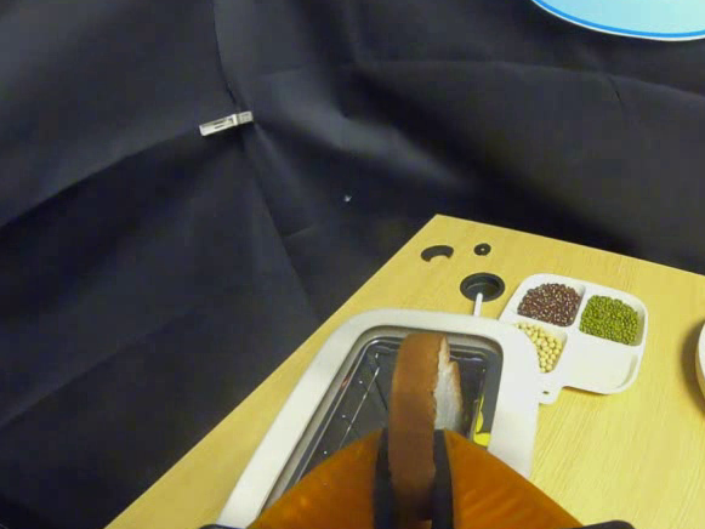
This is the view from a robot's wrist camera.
Prompt: how far away is the point at x=701, y=299 from the camera in this shot
Use cm. Leave out the unit.
Response: 34.7

Prompt: how far away is the point at x=388, y=194 from the camera in this shot
Use cm. Leave out the unit.
Response: 71.8

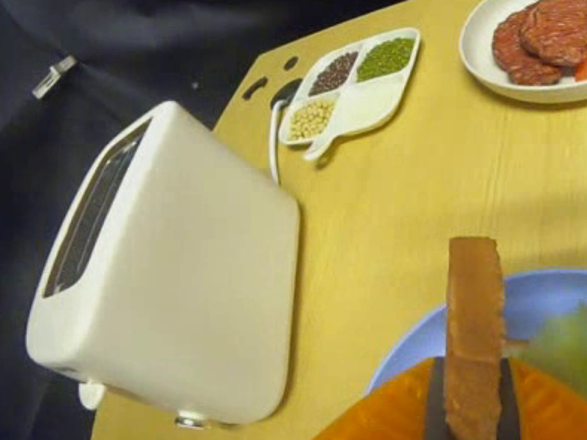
Prompt: how far away is the point at x=394, y=439 from the camera in this shot
Use cm. Leave out the unit.
Response: 9.9

Prompt: how far away is the point at x=66, y=98 from the camera in this shot
Use cm. Leave out the unit.
Response: 86.9

